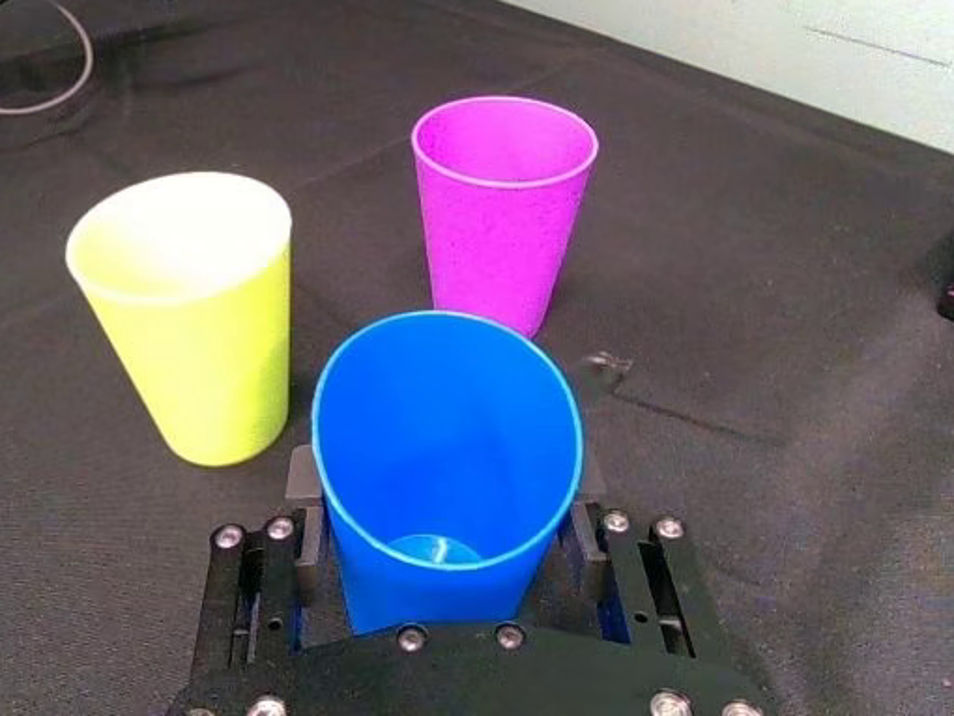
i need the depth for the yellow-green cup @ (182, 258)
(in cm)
It's 24.2 cm away.

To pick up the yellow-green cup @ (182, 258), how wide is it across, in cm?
5.3 cm, roughly.

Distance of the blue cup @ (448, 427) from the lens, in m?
It's roughly 0.188 m from the lens.

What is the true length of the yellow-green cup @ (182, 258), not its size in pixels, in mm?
around 91 mm

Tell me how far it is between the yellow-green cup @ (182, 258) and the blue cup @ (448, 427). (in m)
That's roughly 0.109 m.

